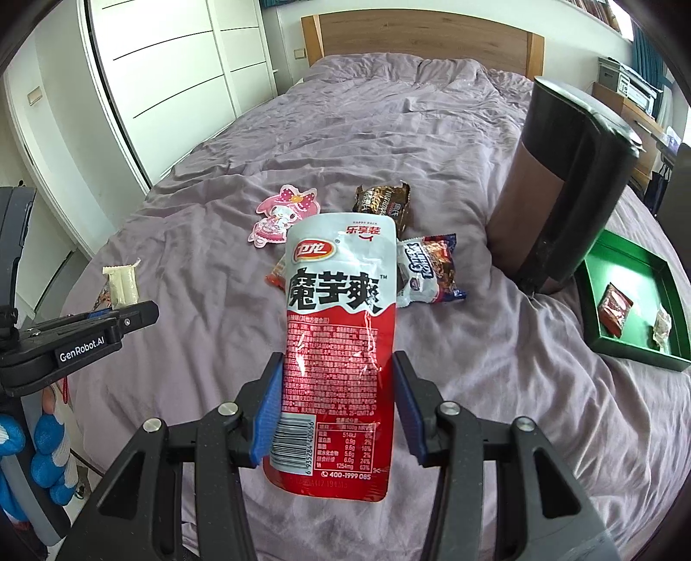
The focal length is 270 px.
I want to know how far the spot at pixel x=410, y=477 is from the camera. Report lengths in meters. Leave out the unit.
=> 0.168
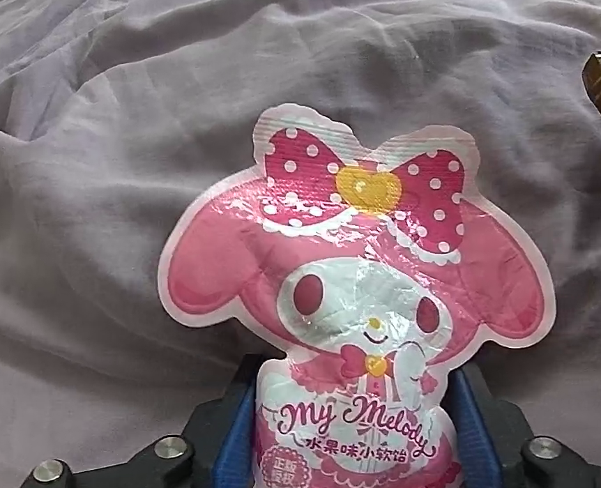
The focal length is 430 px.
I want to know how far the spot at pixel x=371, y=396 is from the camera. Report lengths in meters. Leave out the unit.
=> 0.088
